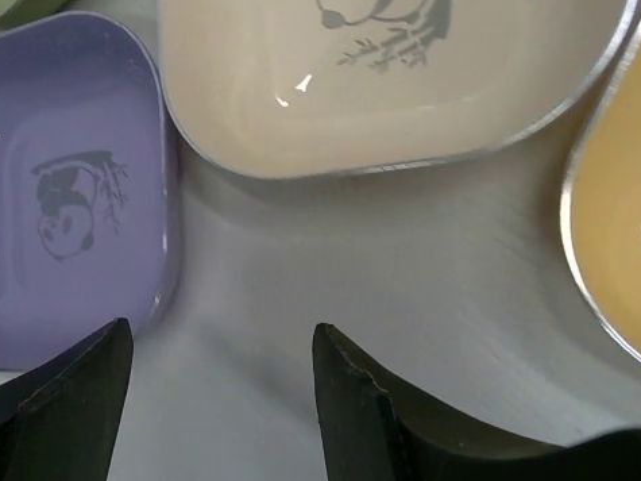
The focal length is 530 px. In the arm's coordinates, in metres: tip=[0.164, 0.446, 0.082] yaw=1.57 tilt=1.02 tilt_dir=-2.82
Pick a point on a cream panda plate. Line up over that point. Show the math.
Cream panda plate: pixel (378, 54)
Where the gripper would land: (297, 329)
Gap right in the image ≈ 0.033 m
Gap up in the image ≈ 0.100 m
Image right, in the arm's axes = (cos(yaw), sin(yaw)) = (cos(1.57), sin(1.57)) = (0.001, 1.000)
Image up, in the arm's axes = (-sin(yaw), cos(yaw)) = (-1.000, 0.001)
Move = gap right × image right + gap up × image up = 0.033 × (0.001, 1.000) + 0.100 × (-1.000, 0.001) = (-0.100, 0.033) m
New position = tip + move = (0.164, 0.446) + (-0.100, 0.033) = (0.064, 0.479) m
Length of the move = √((-0.100)² + 0.033²) = 0.105 m
Lined up before the move (within 0.02 m)? 0.105 ≥ 0.02, so no
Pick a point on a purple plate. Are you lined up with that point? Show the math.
Purple plate: pixel (41, 203)
Where the gripper would land: (297, 329)
Gap right in the image ≈ -0.132 m
Gap up in the image ≈ 0.058 m
Image right, in the arm's axes = (cos(yaw), sin(yaw)) = (cos(1.57), sin(1.57)) = (0.001, 1.000)
Image up, in the arm's axes = (-sin(yaw), cos(yaw)) = (-1.000, 0.001)
Move = gap right × image right + gap up × image up = -0.132 × (0.001, 1.000) + 0.058 × (-1.000, 0.001) = (-0.058, -0.132) m
New position = tip + move = (0.164, 0.446) + (-0.058, -0.132) = (0.106, 0.314) m
Length of the move = √((-0.058)² + (-0.132)²) = 0.144 m
Lined up (within 0.02 m)? 0.144 ≥ 0.02, so no
